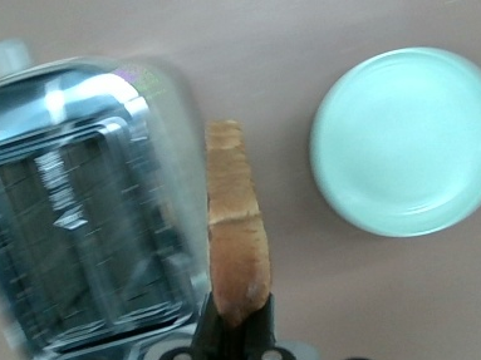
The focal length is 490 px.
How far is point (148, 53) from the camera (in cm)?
51.1
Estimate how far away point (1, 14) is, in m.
0.504
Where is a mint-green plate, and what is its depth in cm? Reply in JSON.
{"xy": [411, 137], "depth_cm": 51.7}
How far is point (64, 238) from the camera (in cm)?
35.6
